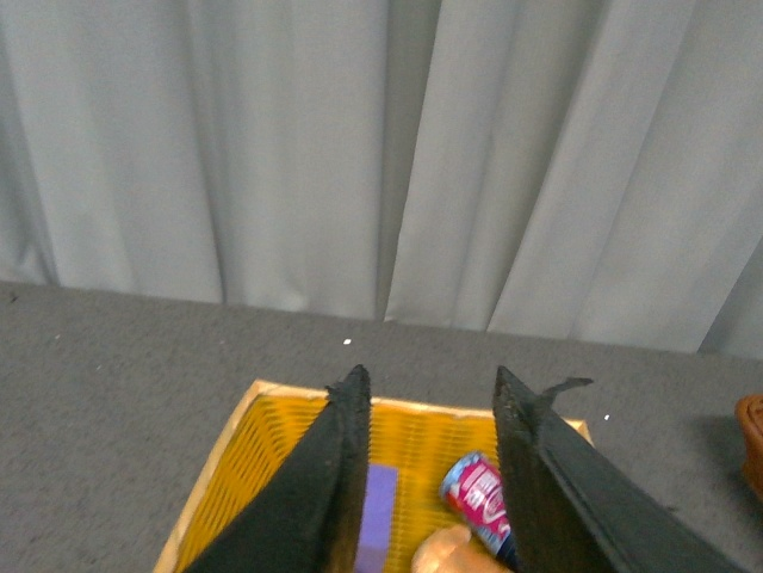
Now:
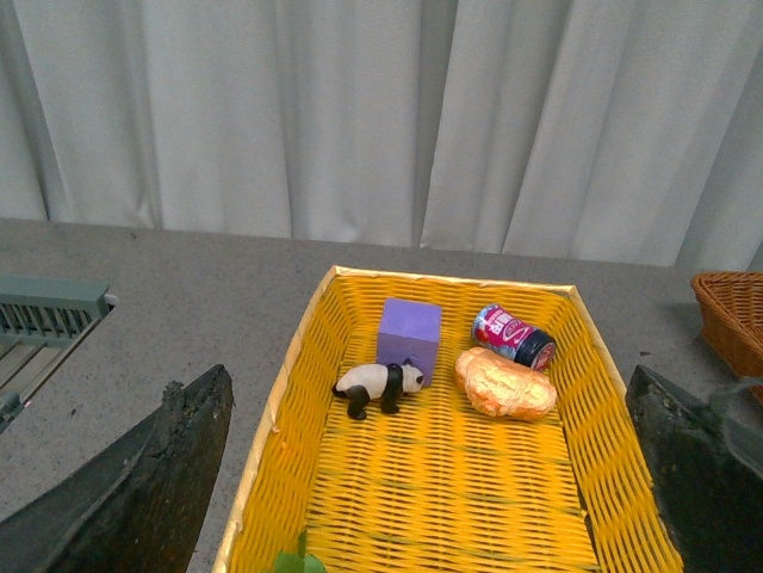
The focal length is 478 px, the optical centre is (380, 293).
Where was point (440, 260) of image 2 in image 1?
[409, 343]
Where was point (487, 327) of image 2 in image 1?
[461, 494]
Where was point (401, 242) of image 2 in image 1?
[361, 314]
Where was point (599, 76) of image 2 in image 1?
[628, 126]
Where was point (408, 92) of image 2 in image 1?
[369, 134]
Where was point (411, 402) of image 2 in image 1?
out of view
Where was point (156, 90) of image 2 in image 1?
[26, 113]
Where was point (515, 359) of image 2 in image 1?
[499, 556]
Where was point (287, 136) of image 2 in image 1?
[211, 181]
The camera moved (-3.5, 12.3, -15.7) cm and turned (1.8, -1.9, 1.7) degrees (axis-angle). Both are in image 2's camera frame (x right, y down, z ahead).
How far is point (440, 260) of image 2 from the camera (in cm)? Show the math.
In image 1: (409, 343)
Lens distortion: small
With the camera's turn undone = (409, 343) rotated by (-1.8, 1.9, -1.7) degrees = (427, 357)
Parallax in y = 357 - 260 = 97 px
Pixels from centre = 357 - 293 = 64 px
Depth = (focal length * move down - pixels from centre * move ahead) / parallax = (478 * 12.3 - 64 * (-15.7)) / 97 = (5879.4 - (-1004.8)) / 97 = 6884.2 / 97 = 71.0 cm
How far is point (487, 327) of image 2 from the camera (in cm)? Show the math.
In image 1: (461, 494)
Lens distortion: small
With the camera's turn undone = (461, 494) rotated by (-1.8, 1.9, -1.7) degrees = (485, 510)
Parallax in y = 510 - 327 = 183 px
Pixels from centre = 510 - 293 = 217 px
Depth = (focal length * move down - pixels from centre * move ahead) / parallax = (478 * 12.3 - 217 * (-15.7)) / 183 = (5879.4 - (-3406.9)) / 183 = 9286.3 / 183 = 50.7 cm
